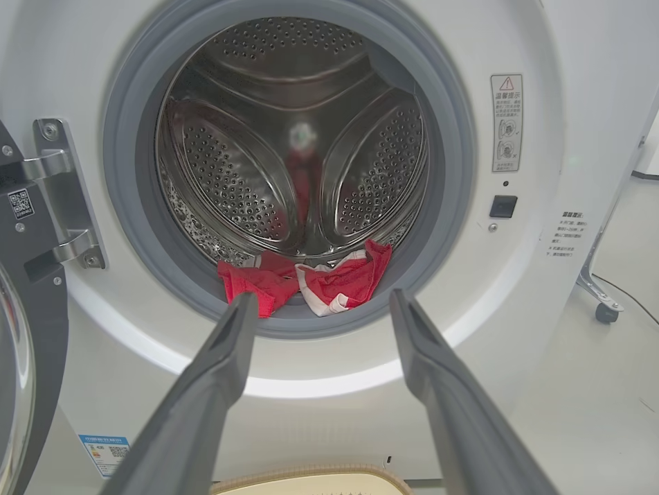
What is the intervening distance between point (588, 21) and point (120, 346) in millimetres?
530

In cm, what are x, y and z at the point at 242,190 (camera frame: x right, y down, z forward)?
(-17.3, -11.3, 67.5)

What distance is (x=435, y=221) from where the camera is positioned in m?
0.339

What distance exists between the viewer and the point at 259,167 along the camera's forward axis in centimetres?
65.3

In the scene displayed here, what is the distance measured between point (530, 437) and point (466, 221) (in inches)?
24.54

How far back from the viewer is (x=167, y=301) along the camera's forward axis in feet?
1.201

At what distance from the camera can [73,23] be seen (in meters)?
0.246

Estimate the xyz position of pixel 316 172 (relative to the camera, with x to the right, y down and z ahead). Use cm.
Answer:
(-2.6, -14.2, 66.0)

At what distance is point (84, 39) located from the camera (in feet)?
0.826

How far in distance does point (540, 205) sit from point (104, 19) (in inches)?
15.50

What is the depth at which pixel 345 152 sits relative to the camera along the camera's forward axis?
64.8 centimetres

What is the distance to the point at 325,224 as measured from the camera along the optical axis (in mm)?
711

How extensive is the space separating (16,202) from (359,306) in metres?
0.326

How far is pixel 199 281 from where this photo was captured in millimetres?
364

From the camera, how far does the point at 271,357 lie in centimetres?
40.3

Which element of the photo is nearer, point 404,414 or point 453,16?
point 453,16

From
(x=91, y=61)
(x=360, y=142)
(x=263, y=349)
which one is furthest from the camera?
(x=360, y=142)

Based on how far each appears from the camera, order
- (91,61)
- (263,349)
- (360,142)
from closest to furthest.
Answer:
(91,61) → (263,349) → (360,142)

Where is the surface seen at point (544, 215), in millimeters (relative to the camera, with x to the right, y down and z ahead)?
(201, -29, 323)

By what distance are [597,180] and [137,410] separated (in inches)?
22.87

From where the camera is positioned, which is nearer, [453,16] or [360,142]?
[453,16]

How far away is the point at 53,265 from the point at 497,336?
0.459 m
